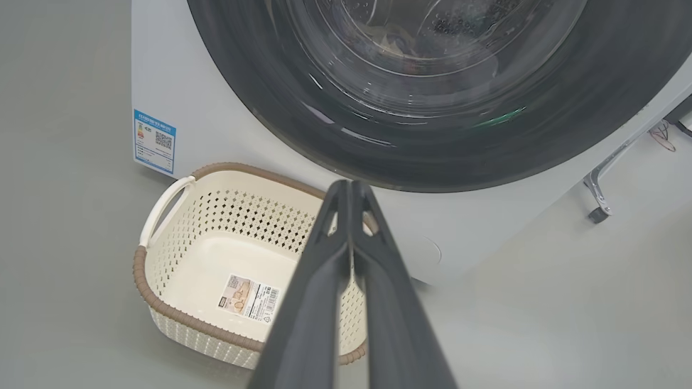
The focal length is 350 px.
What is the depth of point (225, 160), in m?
0.523
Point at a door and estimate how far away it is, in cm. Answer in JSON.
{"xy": [654, 55], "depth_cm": 29.5}
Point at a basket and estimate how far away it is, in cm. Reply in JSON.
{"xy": [199, 240], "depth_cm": 50.3}
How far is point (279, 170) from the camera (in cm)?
51.6
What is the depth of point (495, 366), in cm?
62.6
